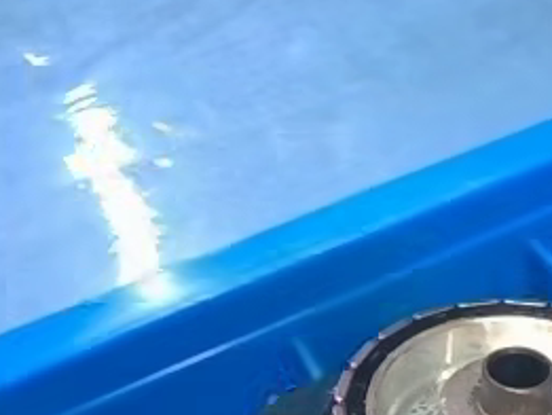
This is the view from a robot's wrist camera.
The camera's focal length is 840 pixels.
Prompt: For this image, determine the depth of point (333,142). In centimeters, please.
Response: 29.1cm, roughly.

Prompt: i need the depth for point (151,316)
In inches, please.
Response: I'd say 5.7in.

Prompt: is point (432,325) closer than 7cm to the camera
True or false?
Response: false

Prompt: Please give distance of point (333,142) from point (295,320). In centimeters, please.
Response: Just about 14.7cm.

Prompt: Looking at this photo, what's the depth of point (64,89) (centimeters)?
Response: Roughly 35.1cm from the viewpoint.

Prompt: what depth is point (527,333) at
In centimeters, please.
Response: Around 8.9cm.

